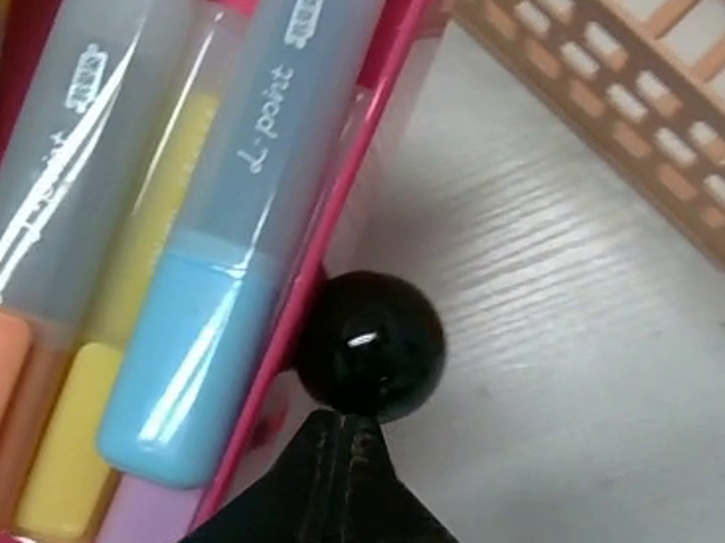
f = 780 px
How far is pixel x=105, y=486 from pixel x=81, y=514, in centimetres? 0.7 cm
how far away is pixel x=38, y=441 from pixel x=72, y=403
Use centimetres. 1.0 cm
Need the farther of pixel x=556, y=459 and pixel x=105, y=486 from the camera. pixel x=556, y=459
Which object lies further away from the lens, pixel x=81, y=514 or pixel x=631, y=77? pixel x=631, y=77
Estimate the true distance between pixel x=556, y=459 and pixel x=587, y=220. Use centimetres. 8.8 cm
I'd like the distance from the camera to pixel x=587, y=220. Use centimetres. 28.6 cm
